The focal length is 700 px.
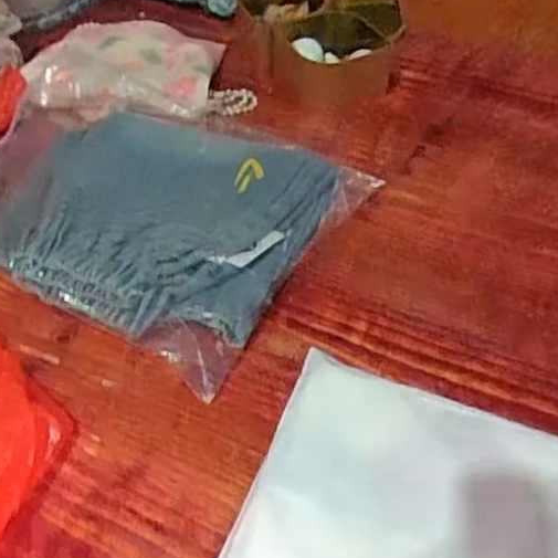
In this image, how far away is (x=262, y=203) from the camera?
623 mm

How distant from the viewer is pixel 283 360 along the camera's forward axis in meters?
0.541

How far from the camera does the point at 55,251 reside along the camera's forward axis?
55.5 centimetres

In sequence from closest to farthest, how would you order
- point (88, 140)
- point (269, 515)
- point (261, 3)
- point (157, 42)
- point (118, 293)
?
point (269, 515), point (118, 293), point (88, 140), point (157, 42), point (261, 3)

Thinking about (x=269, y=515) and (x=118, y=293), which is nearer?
(x=269, y=515)

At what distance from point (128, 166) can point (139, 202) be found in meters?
0.067

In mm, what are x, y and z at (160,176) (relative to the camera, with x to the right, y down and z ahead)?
(-110, -95, 643)

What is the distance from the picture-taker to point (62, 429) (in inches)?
18.82

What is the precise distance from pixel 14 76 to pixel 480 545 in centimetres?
65.3

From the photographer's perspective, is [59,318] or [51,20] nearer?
[59,318]

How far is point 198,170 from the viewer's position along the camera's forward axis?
65.7 cm

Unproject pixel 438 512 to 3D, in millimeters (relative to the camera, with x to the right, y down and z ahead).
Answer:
(102, 150, 448)

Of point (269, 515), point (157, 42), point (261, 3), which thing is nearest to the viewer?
point (269, 515)

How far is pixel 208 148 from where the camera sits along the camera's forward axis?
27.12 inches

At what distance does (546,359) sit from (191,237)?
0.297m

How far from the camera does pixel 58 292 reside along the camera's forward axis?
54.2 cm

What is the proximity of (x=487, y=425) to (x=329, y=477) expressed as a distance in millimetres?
125

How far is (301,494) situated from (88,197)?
1.041 feet

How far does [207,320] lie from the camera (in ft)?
1.748

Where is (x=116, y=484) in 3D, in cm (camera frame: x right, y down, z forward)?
(-11.2, 14.2, 47.4)

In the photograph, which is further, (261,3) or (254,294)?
(261,3)

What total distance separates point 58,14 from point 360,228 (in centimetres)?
49.8

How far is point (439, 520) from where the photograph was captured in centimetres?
44.4
